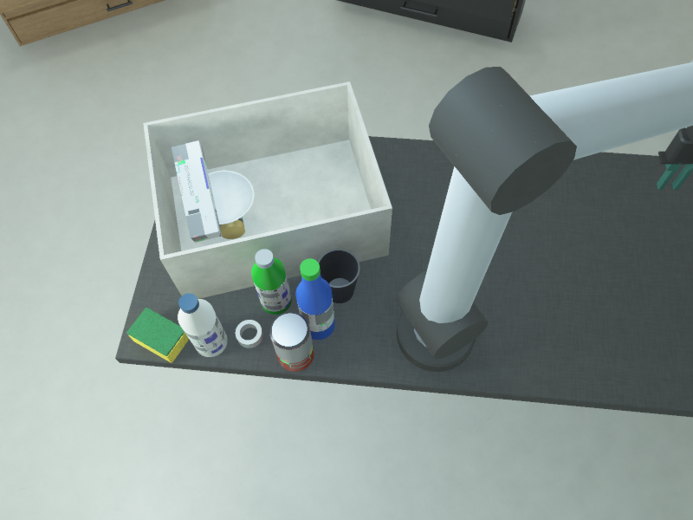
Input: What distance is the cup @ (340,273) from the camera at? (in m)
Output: 1.21 m.
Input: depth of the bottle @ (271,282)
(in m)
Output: 1.08 m.
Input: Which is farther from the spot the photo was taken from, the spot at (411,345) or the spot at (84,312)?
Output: The spot at (84,312).
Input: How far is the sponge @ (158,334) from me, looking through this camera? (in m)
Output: 1.14 m.
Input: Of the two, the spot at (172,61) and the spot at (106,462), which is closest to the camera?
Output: The spot at (106,462).
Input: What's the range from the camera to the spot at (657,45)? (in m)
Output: 2.42 m.
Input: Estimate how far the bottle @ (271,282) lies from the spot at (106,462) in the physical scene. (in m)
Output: 0.99 m.
